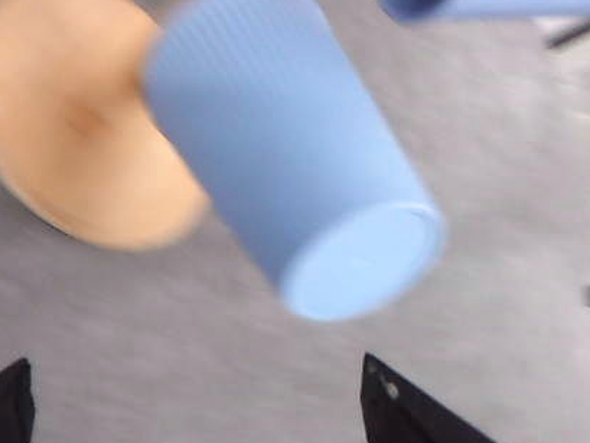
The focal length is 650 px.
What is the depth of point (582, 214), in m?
0.771
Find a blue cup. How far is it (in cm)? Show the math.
Pixel: (256, 93)
Endpoints: (211, 195), (373, 101)
Apparent span = √((373 − 211)² + (195 − 101)²) = 187 px
Actual span ≈ 6.4 cm
Depth = focal length × actual span / apparent span = 650 × 6.4 / 187 = 22.2 cm
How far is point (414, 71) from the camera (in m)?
0.617
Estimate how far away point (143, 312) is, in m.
0.351
